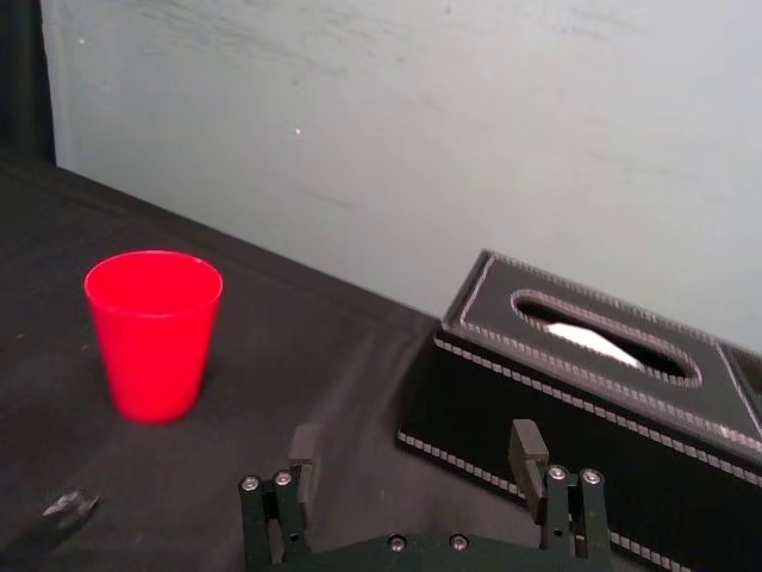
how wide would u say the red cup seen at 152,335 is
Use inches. Just about 2.3 inches.
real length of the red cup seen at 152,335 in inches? Somewhere around 3.7 inches.
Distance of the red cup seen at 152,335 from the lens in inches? 8.7 inches from the camera.
